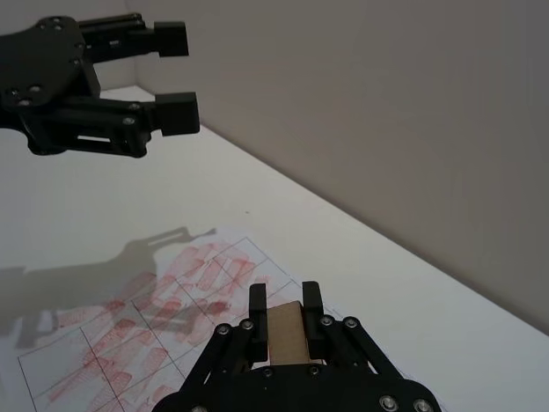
I want to know how far the surface at (380, 94) is from the paper at (171, 296). Roughly is fine. 26 cm
What's the depth to the surface at (13, 157)? Roughly is fine. 45 cm
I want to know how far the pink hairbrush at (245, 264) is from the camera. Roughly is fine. Not found
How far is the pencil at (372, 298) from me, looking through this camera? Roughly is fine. Not in this picture
how far away is the surface at (465, 192) from the camera in this shot
Roughly is fine. 29 cm
